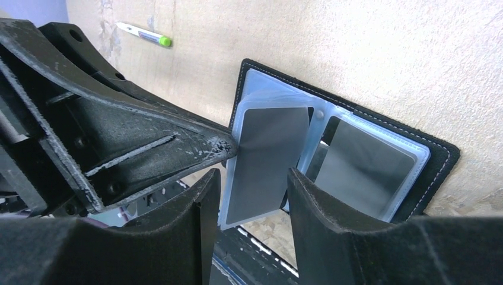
The card holder near (379, 164) should sit in the middle of the final image. Trimming is not allowed, only adding canvas: which side, left or right?
A. right
B. left
A

Would the part of the card holder near (379, 164) survive a crop that discards the left half of the image?
A. no
B. yes
B

